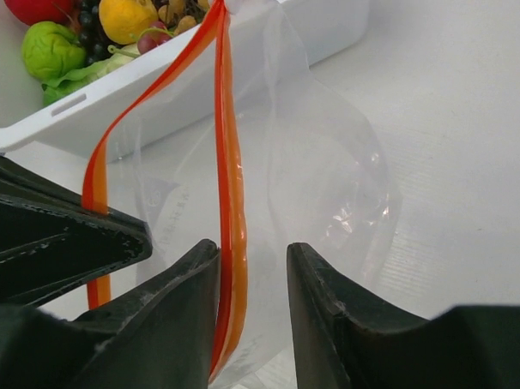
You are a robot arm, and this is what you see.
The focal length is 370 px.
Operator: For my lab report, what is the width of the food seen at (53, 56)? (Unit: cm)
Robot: Close to 6.4 cm.
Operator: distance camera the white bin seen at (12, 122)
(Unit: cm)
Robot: The white bin seen at (12, 122) sits about 37.6 cm away.
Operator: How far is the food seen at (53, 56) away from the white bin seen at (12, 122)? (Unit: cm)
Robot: I get 9.3 cm.
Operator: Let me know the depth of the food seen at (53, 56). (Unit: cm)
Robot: Somewhere near 41.3 cm.
